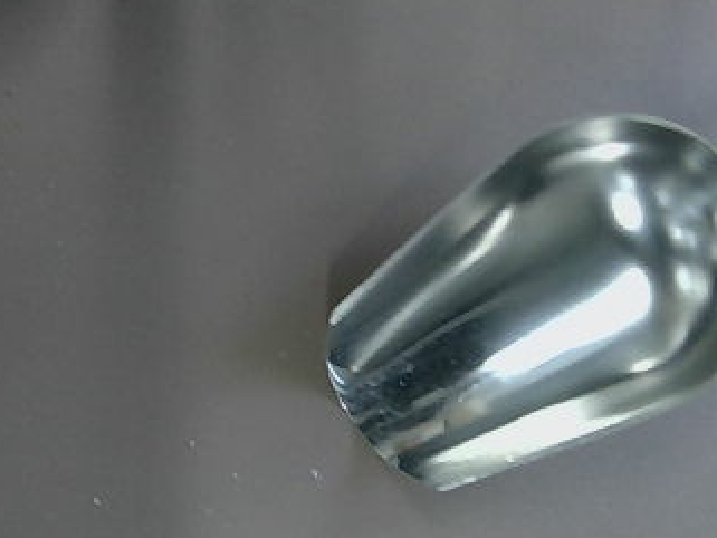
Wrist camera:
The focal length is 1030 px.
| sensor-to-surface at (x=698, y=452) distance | 36 centimetres |
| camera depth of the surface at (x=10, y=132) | 36 centimetres |
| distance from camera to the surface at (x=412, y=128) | 36 centimetres |
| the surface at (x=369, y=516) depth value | 36 centimetres |
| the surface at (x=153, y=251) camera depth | 36 centimetres |
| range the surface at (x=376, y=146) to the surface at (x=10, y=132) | 13 centimetres |
